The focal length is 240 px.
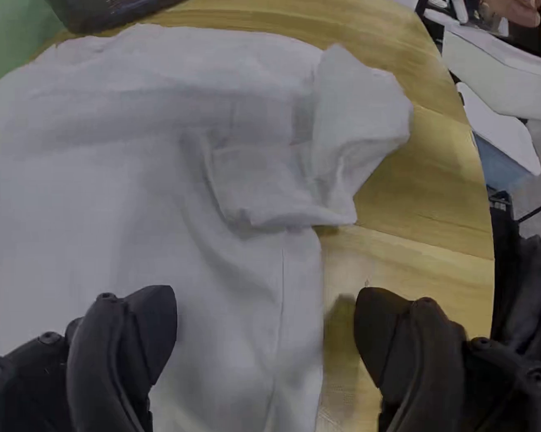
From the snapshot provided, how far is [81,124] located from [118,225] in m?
0.107

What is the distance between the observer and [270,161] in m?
0.135

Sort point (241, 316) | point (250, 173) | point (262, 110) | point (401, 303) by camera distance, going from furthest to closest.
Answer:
point (262, 110)
point (250, 173)
point (241, 316)
point (401, 303)

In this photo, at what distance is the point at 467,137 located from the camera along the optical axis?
0.156 m

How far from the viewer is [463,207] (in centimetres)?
12.9

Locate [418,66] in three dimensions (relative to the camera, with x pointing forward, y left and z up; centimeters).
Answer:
(19.6, -17.1, 16.3)

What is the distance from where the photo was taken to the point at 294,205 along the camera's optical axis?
120 mm

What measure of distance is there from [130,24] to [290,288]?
0.417 meters

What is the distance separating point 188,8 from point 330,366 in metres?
0.445

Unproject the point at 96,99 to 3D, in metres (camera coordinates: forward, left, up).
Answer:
(0.154, 0.156, 0.098)

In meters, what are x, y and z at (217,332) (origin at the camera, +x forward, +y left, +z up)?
(0.103, 0.025, -0.056)

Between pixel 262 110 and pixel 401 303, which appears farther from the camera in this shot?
pixel 262 110

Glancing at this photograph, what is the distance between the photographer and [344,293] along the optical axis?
0.111 metres

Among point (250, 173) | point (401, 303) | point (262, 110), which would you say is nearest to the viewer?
point (401, 303)

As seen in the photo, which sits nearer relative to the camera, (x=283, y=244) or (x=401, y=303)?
(x=401, y=303)

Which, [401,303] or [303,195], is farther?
[303,195]

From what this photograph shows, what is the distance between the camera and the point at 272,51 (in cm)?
18.0

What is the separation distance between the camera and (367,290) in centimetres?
10.1

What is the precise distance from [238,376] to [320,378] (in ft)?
0.125

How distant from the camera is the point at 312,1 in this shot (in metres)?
0.263

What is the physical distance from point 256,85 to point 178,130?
0.070 metres

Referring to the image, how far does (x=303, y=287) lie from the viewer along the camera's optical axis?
0.112 meters
